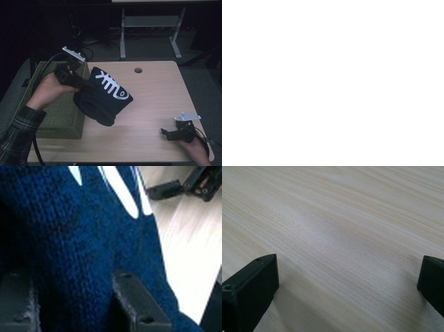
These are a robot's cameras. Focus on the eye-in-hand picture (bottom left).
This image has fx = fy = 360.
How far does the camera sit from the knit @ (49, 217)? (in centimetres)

I'd estimate 8.5 centimetres.

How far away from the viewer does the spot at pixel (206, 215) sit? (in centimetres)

About 50.2 centimetres from the camera.

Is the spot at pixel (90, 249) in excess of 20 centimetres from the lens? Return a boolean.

false

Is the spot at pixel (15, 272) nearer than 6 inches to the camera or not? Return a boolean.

true

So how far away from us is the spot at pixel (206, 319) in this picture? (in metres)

Approximately 0.554 metres.

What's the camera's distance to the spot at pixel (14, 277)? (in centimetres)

Its depth is about 9.5 centimetres.

